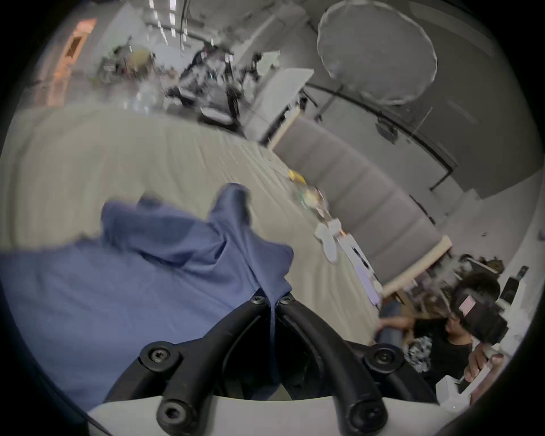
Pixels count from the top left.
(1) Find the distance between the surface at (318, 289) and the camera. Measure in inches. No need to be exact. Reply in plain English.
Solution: The depth of the surface at (318, 289) is 13 in.
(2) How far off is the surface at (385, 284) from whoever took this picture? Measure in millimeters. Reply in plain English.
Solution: The surface at (385, 284) is at a depth of 575 mm.
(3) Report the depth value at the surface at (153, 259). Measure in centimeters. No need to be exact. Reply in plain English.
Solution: From the viewpoint of this photo, the surface at (153, 259) is 16 cm away.
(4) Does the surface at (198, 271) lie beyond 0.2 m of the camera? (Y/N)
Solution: N
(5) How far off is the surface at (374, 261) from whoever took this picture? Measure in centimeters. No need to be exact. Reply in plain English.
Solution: The camera is separated from the surface at (374, 261) by 61 cm.
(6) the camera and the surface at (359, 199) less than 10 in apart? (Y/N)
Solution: N
